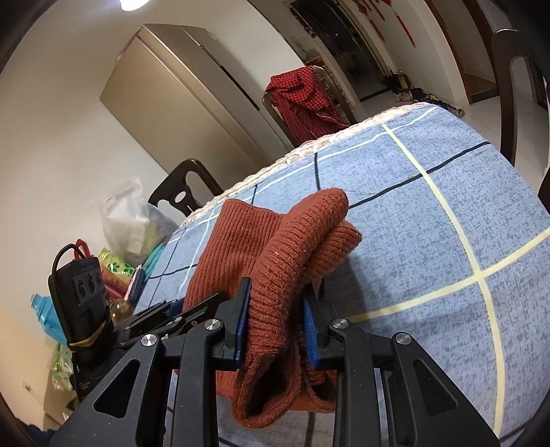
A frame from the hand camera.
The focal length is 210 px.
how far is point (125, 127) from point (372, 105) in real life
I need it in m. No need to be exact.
Approx. 2.84 m.
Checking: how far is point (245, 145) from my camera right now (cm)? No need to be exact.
Approx. 106 cm.
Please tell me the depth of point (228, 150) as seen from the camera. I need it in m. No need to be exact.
Approx. 1.09 m.
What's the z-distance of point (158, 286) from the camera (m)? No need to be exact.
Approx. 0.52 m.
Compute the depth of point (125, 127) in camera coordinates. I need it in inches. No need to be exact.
Approx. 40 in.
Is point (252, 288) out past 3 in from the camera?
Yes.
